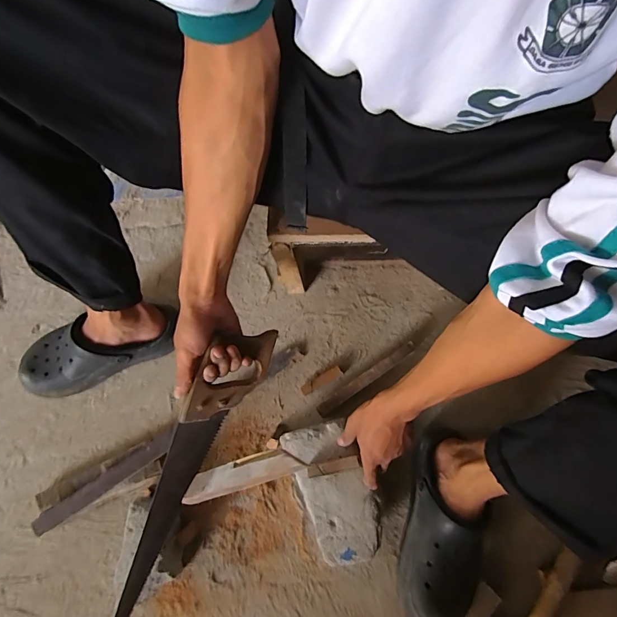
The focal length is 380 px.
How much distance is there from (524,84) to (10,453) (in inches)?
34.22

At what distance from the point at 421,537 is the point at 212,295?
1.472 ft

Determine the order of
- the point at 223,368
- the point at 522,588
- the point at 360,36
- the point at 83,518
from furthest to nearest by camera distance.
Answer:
the point at 83,518 → the point at 522,588 → the point at 223,368 → the point at 360,36

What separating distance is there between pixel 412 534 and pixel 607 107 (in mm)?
572

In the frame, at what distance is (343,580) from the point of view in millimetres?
568

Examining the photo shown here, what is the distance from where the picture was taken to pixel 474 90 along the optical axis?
0.235m

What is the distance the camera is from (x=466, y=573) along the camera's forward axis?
477mm

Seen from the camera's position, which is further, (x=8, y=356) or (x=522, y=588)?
(x=8, y=356)

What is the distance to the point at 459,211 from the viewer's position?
354 mm

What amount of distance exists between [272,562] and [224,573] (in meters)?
0.077

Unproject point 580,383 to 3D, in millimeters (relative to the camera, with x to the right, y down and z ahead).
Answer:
(477, 133, 621)

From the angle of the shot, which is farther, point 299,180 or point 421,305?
point 421,305

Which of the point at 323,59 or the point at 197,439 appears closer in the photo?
the point at 323,59

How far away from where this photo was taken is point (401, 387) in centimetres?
42.8

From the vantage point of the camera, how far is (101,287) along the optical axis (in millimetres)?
576

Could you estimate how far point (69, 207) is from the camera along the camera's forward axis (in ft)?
1.536

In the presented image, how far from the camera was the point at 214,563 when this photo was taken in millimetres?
592

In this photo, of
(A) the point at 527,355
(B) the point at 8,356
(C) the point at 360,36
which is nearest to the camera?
(C) the point at 360,36

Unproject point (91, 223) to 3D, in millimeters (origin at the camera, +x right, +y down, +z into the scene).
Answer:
(-267, -103, 498)

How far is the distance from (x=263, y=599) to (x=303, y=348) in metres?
0.414

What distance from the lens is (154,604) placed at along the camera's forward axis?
579 mm

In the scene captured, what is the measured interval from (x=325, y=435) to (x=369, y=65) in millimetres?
487

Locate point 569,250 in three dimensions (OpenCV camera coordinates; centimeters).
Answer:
(15.2, -3.3, 21.3)
